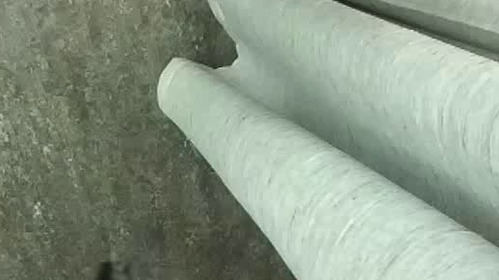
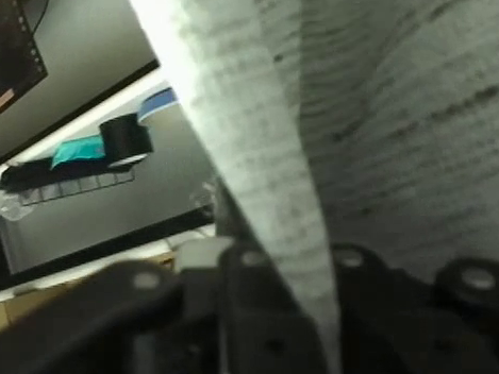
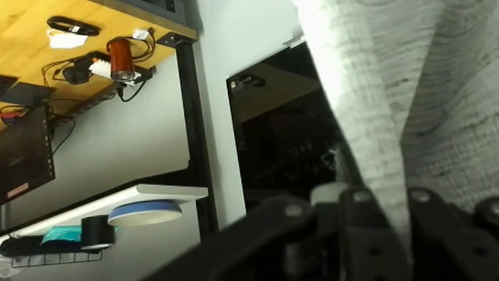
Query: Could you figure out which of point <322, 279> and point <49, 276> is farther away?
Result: point <49, 276>
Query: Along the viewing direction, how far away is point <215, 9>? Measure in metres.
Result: 2.0
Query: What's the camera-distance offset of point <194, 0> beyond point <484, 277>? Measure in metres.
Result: 2.0
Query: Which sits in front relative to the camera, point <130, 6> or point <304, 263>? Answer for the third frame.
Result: point <304, 263>
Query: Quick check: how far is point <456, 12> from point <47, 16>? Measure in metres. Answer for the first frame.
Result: 0.8
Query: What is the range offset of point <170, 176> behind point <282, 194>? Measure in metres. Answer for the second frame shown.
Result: 1.9
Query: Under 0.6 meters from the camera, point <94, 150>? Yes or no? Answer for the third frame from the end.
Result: no
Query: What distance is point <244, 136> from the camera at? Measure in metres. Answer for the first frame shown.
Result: 0.8
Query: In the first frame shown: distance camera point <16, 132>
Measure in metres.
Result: 1.4
